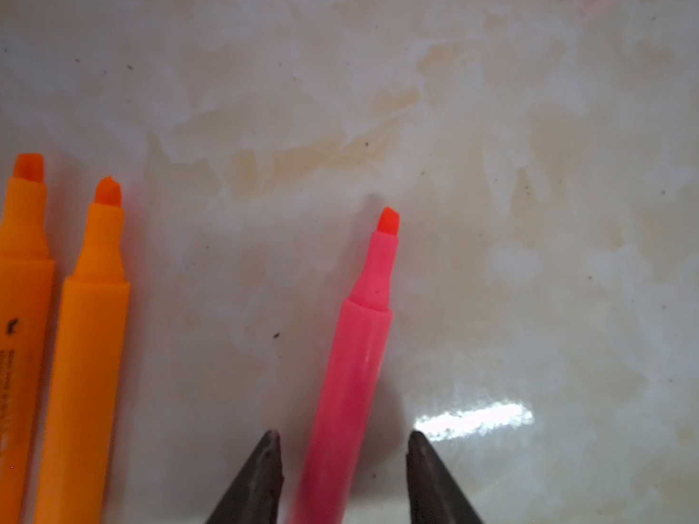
Along the hand's own axes, what displacement gets it to the pink pen at 343,402?
0.1 cm right, 1.5 cm up and 0.4 cm forward.
